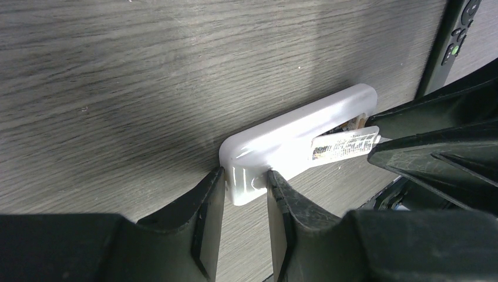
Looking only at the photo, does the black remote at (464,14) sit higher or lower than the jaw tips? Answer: higher
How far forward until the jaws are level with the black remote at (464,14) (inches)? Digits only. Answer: 5.8
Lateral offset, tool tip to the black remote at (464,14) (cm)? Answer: right by 19.6
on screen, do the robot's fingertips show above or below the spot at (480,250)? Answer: above
